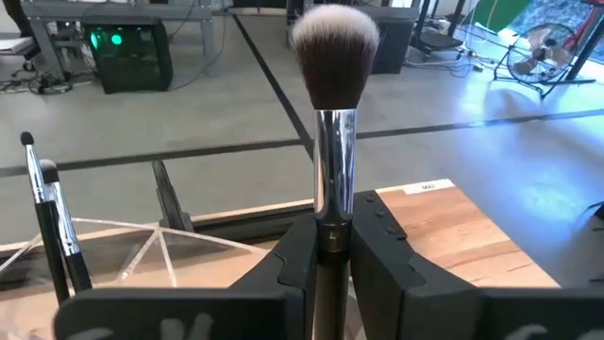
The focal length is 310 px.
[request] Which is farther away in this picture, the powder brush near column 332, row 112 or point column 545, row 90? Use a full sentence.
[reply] Of the powder brush near column 332, row 112 and point column 545, row 90, the camera is farther from point column 545, row 90.
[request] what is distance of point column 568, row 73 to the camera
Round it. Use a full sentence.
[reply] Point column 568, row 73 sits 3.2m from the camera.
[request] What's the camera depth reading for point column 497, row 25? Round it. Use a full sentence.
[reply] Point column 497, row 25 has a depth from the camera of 3.8m.
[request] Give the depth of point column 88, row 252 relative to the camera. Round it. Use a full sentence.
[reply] In this image, the depth of point column 88, row 252 is roughly 0.2m.
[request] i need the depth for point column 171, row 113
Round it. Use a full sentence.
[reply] From the lens, point column 171, row 113 is about 2.1m away.
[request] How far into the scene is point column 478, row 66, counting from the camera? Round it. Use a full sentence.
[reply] The distance between the lens and point column 478, row 66 is 3.5m.
